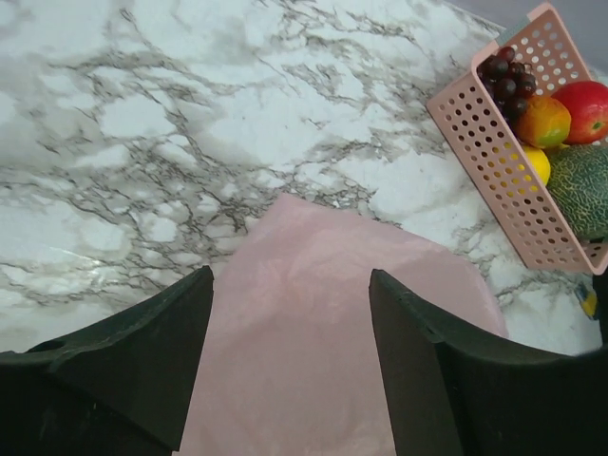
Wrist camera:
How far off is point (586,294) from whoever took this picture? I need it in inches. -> 21.8 in
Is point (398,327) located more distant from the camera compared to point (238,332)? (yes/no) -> no
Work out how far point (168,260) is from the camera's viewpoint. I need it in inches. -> 12.2 in
